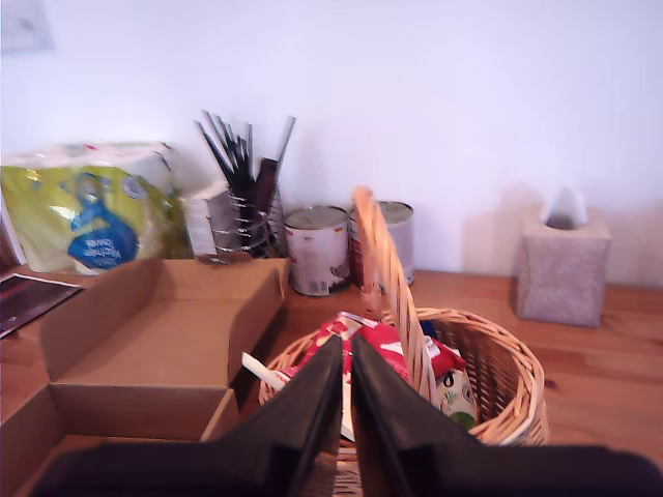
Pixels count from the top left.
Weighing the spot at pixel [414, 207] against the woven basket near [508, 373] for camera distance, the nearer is the woven basket near [508, 373].
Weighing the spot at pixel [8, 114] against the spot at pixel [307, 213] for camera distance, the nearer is the spot at pixel [307, 213].
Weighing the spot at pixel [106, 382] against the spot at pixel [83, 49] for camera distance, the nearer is the spot at pixel [106, 382].
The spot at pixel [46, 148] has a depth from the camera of 89 centimetres.
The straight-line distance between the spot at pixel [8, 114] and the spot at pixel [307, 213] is 63 centimetres.
